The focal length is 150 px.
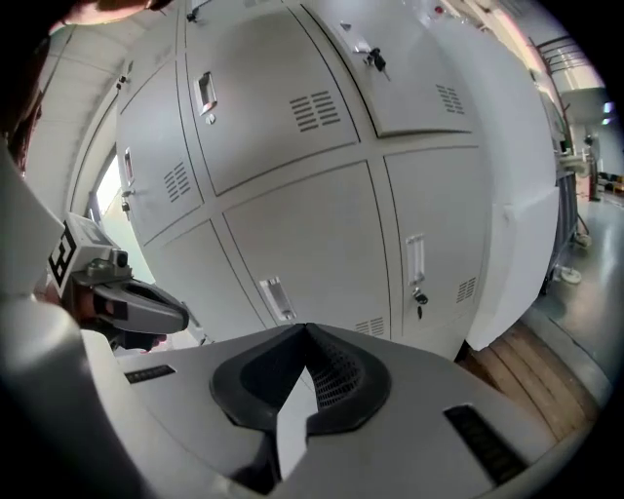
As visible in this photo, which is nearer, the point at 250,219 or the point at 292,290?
the point at 250,219

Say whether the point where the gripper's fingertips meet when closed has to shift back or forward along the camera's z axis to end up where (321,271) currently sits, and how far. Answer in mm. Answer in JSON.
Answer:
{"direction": "forward", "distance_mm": 161}

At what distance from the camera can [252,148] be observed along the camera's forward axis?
206 millimetres

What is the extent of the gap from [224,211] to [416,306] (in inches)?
17.81

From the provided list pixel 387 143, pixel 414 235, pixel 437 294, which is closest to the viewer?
pixel 387 143

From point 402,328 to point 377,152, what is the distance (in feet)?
1.289

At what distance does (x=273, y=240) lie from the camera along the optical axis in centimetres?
25.3

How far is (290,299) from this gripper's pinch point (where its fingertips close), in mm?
192

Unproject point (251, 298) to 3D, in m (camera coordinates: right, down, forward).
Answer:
(-0.127, 0.102, 0.294)

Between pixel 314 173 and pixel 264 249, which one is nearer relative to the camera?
pixel 314 173

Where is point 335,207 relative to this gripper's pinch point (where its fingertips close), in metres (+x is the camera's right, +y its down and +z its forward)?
(0.048, -0.124, 0.125)

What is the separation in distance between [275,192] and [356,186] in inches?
5.15

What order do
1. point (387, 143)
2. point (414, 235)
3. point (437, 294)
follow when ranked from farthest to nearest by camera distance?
point (437, 294), point (414, 235), point (387, 143)

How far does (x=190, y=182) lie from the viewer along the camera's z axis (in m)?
0.223

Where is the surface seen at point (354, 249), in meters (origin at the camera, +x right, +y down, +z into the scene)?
(0.077, -0.003, 0.252)

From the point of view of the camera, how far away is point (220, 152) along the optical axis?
0.207 metres

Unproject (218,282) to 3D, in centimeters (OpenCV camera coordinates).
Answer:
(-19.8, 6.7, 28.5)

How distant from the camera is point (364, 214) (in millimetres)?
233

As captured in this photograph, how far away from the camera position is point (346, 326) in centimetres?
30.9

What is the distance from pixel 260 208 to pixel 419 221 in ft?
0.928

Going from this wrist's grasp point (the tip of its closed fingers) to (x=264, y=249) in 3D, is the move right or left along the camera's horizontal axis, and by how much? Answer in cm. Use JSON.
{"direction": "left", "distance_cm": 7.5}

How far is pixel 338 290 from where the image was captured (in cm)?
27.9

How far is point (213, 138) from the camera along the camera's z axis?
198 millimetres

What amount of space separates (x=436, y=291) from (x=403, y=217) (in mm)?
206

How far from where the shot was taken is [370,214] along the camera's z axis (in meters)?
0.233

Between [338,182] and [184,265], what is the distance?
0.367 m

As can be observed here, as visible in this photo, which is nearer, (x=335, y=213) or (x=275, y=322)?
(x=335, y=213)
